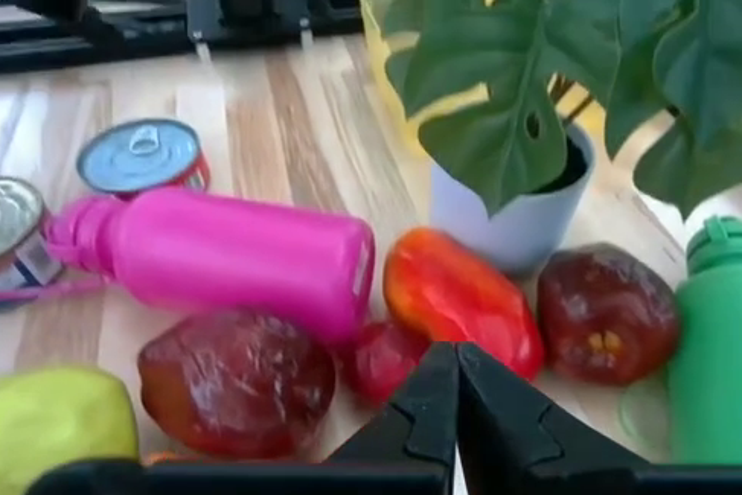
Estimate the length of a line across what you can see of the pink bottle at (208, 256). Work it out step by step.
True span ≈ 18.4 cm
Endpoints: (46, 230), (371, 284)
Apparent span = √((371 - 46)² + (284 - 230)²) = 329 px
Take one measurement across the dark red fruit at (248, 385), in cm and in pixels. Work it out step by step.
True span ≈ 8.8 cm
Endpoints: (142, 385), (334, 385)
Apparent span = 334 - 142 = 192 px
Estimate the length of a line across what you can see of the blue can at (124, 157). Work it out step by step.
True span ≈ 8.9 cm
Endpoints: (76, 161), (202, 151)
Apparent span = √((202 - 76)² + (161 - 151)²) = 126 px
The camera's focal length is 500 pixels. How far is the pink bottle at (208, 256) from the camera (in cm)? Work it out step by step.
Distance from the camera = focal length · true span / apparent span = 500 · 18.4 / 329 = 28.0 cm
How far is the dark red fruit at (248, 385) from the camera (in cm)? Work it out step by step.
Distance from the camera = focal length · true span / apparent span = 500 · 8.8 / 192 = 22.9 cm
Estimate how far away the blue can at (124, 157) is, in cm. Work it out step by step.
Distance from the camera = focal length · true span / apparent span = 500 · 8.9 / 126 = 35.3 cm
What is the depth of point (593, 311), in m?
0.25
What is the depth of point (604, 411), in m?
0.28
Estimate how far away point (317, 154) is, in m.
0.41
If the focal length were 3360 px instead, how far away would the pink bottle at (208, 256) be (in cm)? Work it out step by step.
Distance from the camera = focal length · true span / apparent span = 3360 · 18.4 / 329 = 187.9 cm
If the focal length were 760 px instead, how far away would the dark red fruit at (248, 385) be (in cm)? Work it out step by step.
Distance from the camera = focal length · true span / apparent span = 760 · 8.8 / 192 = 34.8 cm
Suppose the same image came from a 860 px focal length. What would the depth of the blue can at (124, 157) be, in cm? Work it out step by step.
Distance from the camera = focal length · true span / apparent span = 860 · 8.9 / 126 = 60.7 cm
